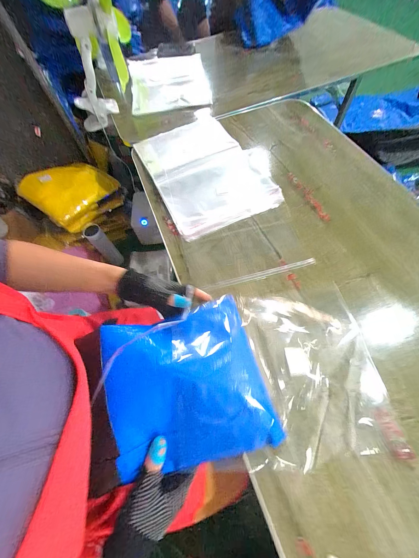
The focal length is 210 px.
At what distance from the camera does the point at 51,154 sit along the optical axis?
2.658 feet

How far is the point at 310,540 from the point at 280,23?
5.652ft

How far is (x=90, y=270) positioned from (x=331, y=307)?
1.424ft

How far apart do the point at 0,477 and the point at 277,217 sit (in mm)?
542

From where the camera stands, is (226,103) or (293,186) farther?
(226,103)

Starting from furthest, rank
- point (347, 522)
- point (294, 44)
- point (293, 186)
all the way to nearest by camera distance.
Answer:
1. point (294, 44)
2. point (293, 186)
3. point (347, 522)

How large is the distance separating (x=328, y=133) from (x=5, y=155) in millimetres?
1081

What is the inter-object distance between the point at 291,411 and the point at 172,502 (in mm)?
198

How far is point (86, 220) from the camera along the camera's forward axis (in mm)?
832

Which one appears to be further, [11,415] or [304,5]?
[304,5]

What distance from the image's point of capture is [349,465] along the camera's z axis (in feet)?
0.983

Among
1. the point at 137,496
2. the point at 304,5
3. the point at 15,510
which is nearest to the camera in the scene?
the point at 15,510

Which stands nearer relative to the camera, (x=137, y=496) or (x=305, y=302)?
(x=137, y=496)

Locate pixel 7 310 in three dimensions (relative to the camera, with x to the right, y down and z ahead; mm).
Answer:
(-190, 30, 201)

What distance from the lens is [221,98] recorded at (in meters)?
0.731

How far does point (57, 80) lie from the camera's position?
0.729m

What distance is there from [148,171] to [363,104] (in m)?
1.745

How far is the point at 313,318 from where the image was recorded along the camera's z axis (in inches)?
15.46

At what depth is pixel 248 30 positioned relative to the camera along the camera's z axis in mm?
949

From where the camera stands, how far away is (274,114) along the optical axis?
0.694 m

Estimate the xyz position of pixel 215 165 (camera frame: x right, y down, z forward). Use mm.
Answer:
(16, -303, 567)

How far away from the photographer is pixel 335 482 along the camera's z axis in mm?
294

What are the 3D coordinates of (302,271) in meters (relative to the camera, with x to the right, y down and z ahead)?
(0.191, -0.015, 0.438)
